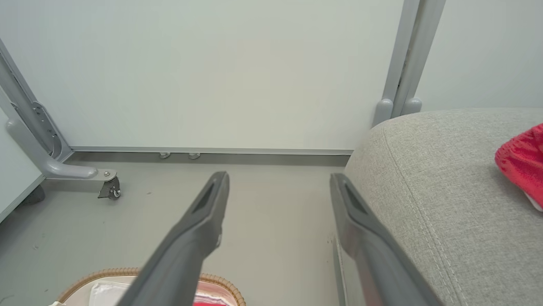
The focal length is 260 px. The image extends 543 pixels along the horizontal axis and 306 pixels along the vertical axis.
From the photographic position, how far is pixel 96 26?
2.008 feet

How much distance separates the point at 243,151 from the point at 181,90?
243 millimetres

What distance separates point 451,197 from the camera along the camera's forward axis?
0.238m

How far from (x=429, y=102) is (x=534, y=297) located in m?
0.579

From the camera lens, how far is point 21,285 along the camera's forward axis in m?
0.538

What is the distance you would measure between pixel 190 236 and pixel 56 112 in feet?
3.136

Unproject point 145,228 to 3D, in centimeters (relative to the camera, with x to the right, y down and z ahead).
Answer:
(-34.0, 20.2, 66.2)

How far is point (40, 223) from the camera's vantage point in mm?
690

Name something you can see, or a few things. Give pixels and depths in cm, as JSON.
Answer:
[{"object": "seat", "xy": [456, 190], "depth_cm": 24.1}]

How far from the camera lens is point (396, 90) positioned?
636 millimetres

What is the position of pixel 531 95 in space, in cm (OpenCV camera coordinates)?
(63.2, -14.2, 59.8)

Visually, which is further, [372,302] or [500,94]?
[500,94]

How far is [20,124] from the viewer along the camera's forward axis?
0.654 m

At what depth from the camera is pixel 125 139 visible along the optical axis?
2.649 feet

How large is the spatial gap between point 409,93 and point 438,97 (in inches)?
2.91

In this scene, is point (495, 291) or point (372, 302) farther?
point (495, 291)

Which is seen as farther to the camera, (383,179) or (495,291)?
(383,179)

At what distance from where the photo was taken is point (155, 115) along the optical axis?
2.442 feet
